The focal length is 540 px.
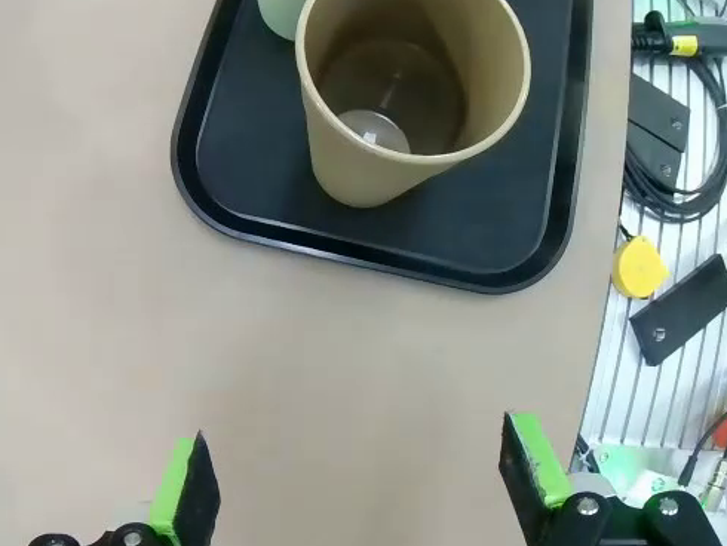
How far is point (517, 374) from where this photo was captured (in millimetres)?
333

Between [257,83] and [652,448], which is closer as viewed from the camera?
[257,83]

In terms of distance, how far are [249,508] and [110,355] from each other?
125 mm

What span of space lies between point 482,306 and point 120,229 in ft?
0.748

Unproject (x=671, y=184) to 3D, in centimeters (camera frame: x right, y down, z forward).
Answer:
(33.4, -9.4, 51.4)

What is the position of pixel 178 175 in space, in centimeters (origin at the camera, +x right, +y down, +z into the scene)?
(-10.8, -5.6, 29.9)

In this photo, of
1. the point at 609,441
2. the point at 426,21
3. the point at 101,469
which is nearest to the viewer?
the point at 426,21

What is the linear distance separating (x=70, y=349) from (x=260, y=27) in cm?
23.3

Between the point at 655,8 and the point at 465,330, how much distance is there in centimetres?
52.3

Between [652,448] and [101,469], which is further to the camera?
[652,448]

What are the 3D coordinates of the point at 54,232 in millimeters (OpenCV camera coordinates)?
(-191, -24, 294)

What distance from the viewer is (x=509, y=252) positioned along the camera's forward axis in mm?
330

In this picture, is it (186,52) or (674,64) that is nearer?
(186,52)

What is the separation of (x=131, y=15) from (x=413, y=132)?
0.205 meters

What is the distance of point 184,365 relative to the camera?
303 mm

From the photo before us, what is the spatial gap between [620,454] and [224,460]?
40.3cm

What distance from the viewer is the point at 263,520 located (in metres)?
0.304

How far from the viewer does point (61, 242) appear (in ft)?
0.965

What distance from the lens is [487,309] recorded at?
0.333 metres

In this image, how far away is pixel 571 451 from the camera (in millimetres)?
336

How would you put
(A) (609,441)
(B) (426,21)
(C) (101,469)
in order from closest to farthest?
(B) (426,21)
(C) (101,469)
(A) (609,441)

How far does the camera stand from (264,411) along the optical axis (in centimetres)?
30.9

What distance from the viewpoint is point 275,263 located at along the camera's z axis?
0.315m
